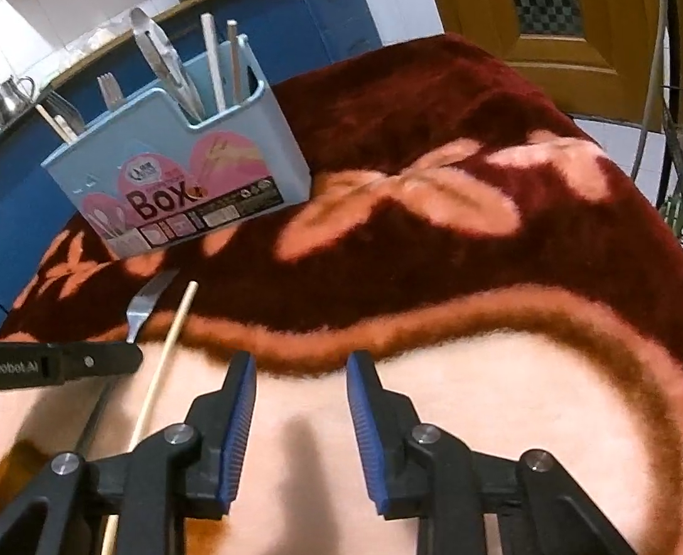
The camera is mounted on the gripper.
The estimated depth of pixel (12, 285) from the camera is 0.583 m.
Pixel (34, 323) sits 0.283 m from the camera.
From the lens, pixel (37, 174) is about 0.581 m away.
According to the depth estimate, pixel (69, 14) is 0.822 m from the camera.
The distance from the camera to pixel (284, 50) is 1.031 m.
